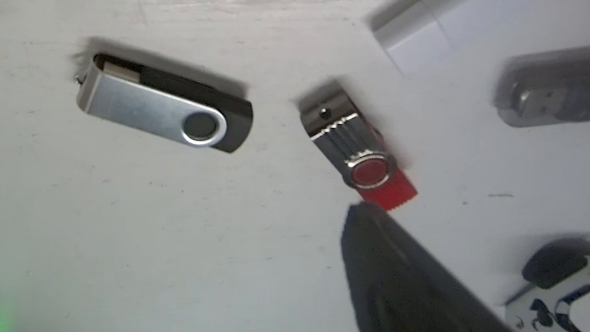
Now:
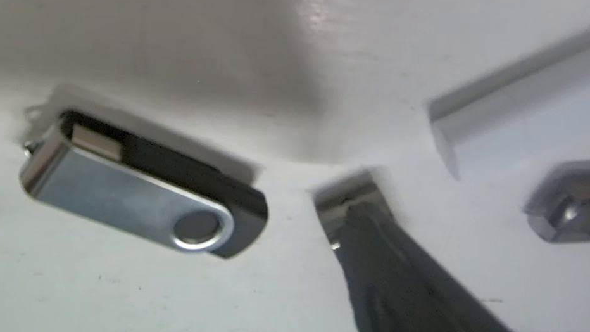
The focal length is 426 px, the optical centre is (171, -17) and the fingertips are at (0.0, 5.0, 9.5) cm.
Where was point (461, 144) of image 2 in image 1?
[391, 47]
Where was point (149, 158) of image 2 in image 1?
[158, 80]
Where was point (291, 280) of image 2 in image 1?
[302, 181]
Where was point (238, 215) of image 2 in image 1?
[229, 116]
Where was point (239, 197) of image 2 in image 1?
[229, 104]
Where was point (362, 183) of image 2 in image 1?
[333, 90]
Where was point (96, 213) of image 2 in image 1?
[128, 120]
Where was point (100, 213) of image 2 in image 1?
[131, 120]
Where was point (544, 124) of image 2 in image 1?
[457, 22]
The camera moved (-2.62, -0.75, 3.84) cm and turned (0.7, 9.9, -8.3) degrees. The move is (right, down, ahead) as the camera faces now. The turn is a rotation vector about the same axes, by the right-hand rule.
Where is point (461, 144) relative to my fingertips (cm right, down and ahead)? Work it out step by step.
Match in image 1: (391, 47)
Lens distortion: small
Corrected for the turn = (391, 47) rotated by (-0.7, -9.9, 8.3) degrees = (294, 72)
Parallax in x = 294 − 461 = -167 px
Pixels from centre = 294 − 171 = 123 px
Depth = (focal length × move right − pixels from centre × move ahead) ÷ parallax = (426 × (-2.62) − 123 × 3.84) ÷ (-167) = (-1116.12 − 472.32) ÷ (-167) = -1588.44 ÷ (-167) = 9.5 cm
Right of the camera ≈ 6.5 cm
Down from the camera ≈ 3.4 cm
From the fingertips = (right, down, depth) − fingertips = (6.5, 3.4, 9.5) − (0.0, 5.0, 9.5) = (6.5, -1.6, 0.0) cm
If I closed now, would that point be between the fingertips? no
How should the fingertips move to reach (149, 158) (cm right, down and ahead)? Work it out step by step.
Match in image 1: (158, 80)
Lens distortion: small
Corrected for the turn = (158, 80) rotated by (-0.7, -9.9, 8.3) degrees = (69, 79)
Parallax in x = 69 − 149 = -80 px
Pixels from centre = 69 − 171 = -102 px
Depth = (focal length × move right − pixels from centre × move ahead) ÷ parallax = (426 × (-2.62) − (-102) × 3.84) ÷ (-80) = (-1116.12 − (-391.68)) ÷ (-80) = -724.44 ÷ (-80) = 9.1 cm
Right of the camera ≈ -0.5 cm
Down from the camera ≈ 3.5 cm
From the fingertips = (right, down, depth) − fingertips = (-0.5, 3.5, 9.1) − (0.0, 5.0, 9.5) = (-0.5, -1.5, -0.4) cm
If I closed now, would that point be between the fingertips? maybe
